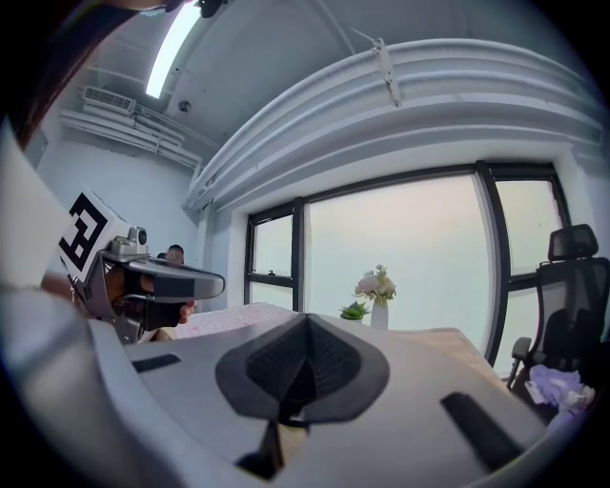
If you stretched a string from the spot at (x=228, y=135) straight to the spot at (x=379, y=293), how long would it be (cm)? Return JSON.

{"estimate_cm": 320.0}

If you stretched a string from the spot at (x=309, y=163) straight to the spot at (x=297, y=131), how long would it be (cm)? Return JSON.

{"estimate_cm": 32.2}

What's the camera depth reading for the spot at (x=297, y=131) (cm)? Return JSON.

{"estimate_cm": 89.2}

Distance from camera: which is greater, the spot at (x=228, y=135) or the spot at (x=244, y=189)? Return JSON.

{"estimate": "spot at (x=228, y=135)"}

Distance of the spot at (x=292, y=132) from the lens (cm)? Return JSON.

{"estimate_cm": 90.0}

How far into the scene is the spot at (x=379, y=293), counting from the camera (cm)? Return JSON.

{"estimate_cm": 50.8}

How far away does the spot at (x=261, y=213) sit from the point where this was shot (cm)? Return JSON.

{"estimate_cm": 193.1}

